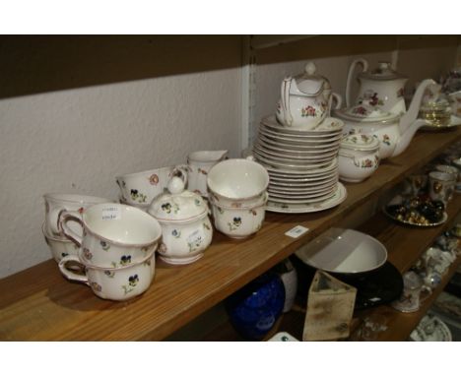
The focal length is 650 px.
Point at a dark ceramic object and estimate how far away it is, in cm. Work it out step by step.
Position in the image: (256, 306)
Opposite edges: (238, 333), (278, 276)
Apparent span = √((278 − 238)² + (333 − 276)²) = 70 px
Actual span ≈ 13.5 cm
Depth = focal length × actual span ÷ apparent span = 650 × 13.5 ÷ 70 = 125.4 cm
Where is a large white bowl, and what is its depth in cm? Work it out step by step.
Position in the image: (344, 252)
Opposite edges: (296, 252), (386, 252)
Apparent span = 386 − 296 = 90 px
Actual span ≈ 22.5 cm
Depth = focal length × actual span ÷ apparent span = 650 × 22.5 ÷ 90 = 162.5 cm
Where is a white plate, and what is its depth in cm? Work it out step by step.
Position in the image: (301, 130)
Opposite edges: (261, 122), (342, 127)
Apparent span = √((342 − 261)² + (127 − 122)²) = 81 px
Actual span ≈ 14.4 cm
Depth = focal length × actual span ÷ apparent span = 650 × 14.4 ÷ 81 = 115.6 cm
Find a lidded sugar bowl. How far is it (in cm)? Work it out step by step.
Position in the image: (181, 223)
Opposite edges: (174, 177), (187, 263)
Apparent span = √((187 − 174)² + (263 − 177)²) = 87 px
Actual span ≈ 13.3 cm
Depth = focal length × actual span ÷ apparent span = 650 × 13.3 ÷ 87 = 99.4 cm
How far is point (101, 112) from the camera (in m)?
1.068
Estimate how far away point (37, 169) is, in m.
1.018
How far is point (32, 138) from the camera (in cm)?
100.0
